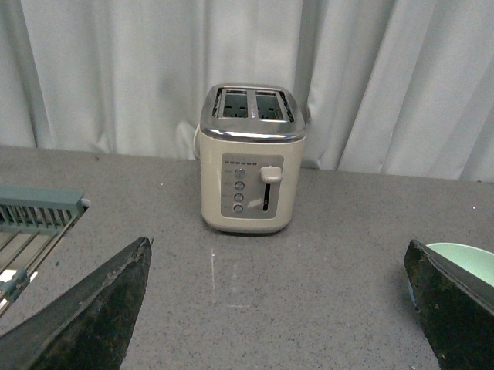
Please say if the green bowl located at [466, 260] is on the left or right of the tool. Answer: Easy: right.
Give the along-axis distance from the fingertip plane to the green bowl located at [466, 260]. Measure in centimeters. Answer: 22.3 centimeters.
